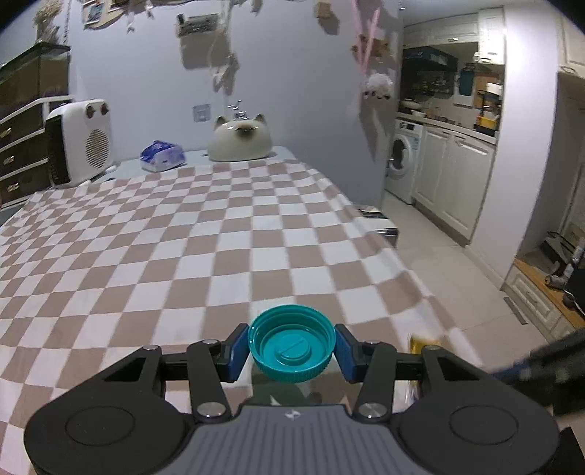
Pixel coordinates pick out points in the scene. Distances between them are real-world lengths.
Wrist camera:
Checking: how far is the spot at (411,59) from the spot at (438,108)? Tell me briefly.
Answer: About 24.4 inches apart.
Give me the difference in range between the spot at (411,59) and the spot at (289,391), the first being farther. Tell me briefly.
Answer: About 71.7 inches.
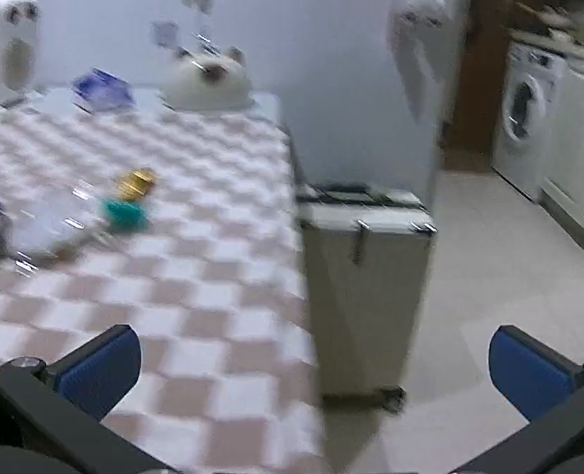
Checking: how far is the spot at (388,417) from the spot at (438,34)? Tell me briefly.
Answer: About 37.6 inches apart.
Give me the difference in range between the spot at (437,342) and the spot at (388,417), the first being farther. Tell me briefly.
Answer: About 11.5 inches.
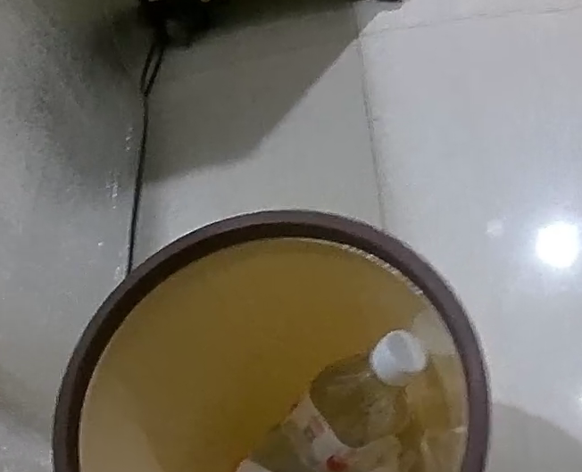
Checking: how far is the spot at (508,146) from the spot at (203,99)? Tell me briefly.
Answer: About 15.4 inches apart.
Give me the difference in range between the spot at (386,157) and the spot at (310,298), the first being farther. Tell me briefly.
Answer: About 12.2 inches.
